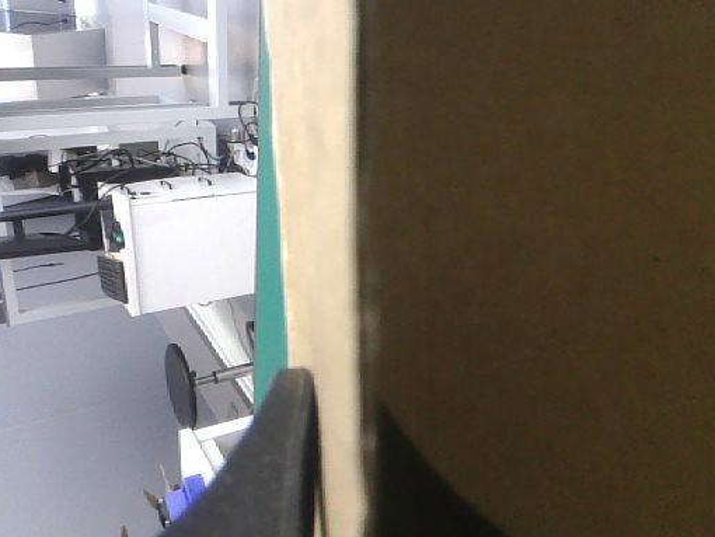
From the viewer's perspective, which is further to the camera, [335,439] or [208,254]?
[208,254]

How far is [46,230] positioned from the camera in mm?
2956

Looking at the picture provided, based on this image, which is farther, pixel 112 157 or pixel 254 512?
pixel 112 157

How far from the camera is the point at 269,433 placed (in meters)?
0.09

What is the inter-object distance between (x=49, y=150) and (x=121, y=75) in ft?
2.04

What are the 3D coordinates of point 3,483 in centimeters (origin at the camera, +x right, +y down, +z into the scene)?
(-168.7, 102.2, 330.1)

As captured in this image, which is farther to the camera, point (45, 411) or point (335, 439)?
point (45, 411)

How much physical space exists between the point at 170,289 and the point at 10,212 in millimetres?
739

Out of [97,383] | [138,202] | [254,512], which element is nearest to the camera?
[254,512]

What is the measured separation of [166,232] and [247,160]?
507 millimetres

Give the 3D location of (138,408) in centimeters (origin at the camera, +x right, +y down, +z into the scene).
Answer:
(-120.0, 76.7, 378.6)

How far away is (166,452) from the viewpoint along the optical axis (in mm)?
3593

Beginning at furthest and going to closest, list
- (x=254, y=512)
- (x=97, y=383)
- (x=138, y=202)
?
(x=97, y=383) → (x=138, y=202) → (x=254, y=512)

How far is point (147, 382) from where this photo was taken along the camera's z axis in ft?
12.94

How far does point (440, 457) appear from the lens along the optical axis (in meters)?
0.10

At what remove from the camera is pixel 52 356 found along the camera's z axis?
3957 mm

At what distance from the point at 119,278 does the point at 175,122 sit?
0.72 meters

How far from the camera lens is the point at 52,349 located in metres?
3.99

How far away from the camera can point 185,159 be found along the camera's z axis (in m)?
3.03

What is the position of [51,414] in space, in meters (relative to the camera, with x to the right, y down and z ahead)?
(-1.619, 0.771, 3.648)

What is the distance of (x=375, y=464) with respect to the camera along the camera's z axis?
0.09 meters

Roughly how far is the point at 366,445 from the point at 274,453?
0.01 metres

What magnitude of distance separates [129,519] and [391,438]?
11.630ft
